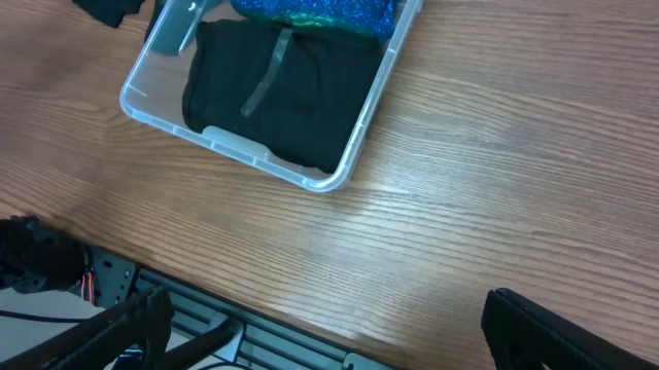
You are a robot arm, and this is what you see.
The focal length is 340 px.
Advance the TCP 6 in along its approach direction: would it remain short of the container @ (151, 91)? yes
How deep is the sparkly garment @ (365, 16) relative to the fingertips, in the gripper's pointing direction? 36.1 cm
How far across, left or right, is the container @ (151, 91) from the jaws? left: 21.2 cm
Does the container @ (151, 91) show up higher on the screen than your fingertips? yes
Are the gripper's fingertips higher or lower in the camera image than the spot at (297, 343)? higher
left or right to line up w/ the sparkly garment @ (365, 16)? right
